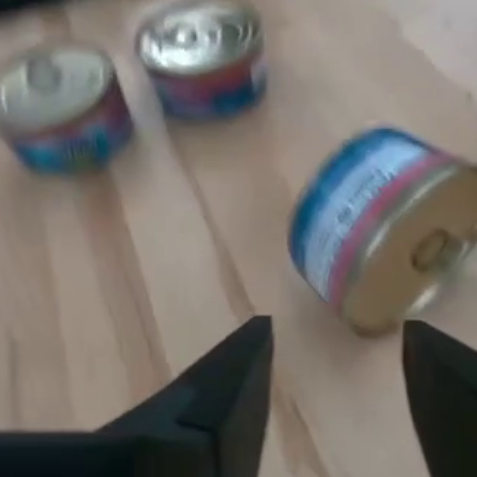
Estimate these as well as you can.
1. The can at [394, 205] lands on which side, left or right, if the image is flipped top-to-bottom?
right
2. If pixel size alone were used to judge real size, would that method underestimate or overestimate the can at [394, 205] relative to the tin lid at [202, 32]?
overestimate
3. Someone told to hand over the left one of the can at [394, 205] and the tin lid at [202, 32], as seen in this photo, gives the can at [394, 205]. Was that wrong?
yes
4. Printing this photo line by line beginning at the top, would the can at [394, 205] start printing later than the tin lid at [202, 32]?
yes
